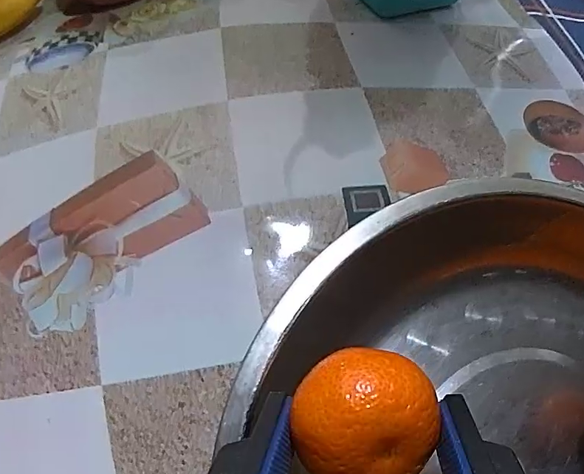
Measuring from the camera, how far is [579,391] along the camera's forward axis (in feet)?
0.509

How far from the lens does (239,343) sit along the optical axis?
0.539 ft

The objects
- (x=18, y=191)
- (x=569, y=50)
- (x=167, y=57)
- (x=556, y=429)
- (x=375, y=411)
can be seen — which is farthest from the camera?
(x=569, y=50)

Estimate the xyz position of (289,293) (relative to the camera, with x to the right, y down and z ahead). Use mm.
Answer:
(-1, 17, 140)

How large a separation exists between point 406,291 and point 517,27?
22.5cm

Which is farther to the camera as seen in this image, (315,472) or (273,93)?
(273,93)

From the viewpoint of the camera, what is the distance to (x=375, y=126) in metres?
0.210

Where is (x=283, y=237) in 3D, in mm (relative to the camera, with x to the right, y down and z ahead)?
(-4, 0, 183)

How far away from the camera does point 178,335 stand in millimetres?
165

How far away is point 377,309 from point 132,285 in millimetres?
96

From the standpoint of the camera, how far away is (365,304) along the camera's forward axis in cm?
15.6

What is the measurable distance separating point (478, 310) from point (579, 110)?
0.158 m

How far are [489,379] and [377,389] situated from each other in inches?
3.42

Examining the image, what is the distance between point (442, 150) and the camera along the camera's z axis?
20.6 cm

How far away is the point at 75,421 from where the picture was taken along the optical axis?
149mm

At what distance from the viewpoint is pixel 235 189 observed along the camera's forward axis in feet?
0.631

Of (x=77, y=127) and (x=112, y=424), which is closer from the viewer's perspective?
(x=112, y=424)

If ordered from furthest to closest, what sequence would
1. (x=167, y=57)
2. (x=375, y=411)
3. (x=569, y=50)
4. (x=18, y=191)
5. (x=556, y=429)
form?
(x=569, y=50), (x=167, y=57), (x=18, y=191), (x=556, y=429), (x=375, y=411)

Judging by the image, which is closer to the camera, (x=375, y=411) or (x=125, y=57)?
(x=375, y=411)

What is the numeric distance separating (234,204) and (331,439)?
0.380 ft

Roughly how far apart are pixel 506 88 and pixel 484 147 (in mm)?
56

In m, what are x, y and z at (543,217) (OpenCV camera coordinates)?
(0.101, -0.010, 0.164)

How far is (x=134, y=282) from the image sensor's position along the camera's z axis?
174 mm
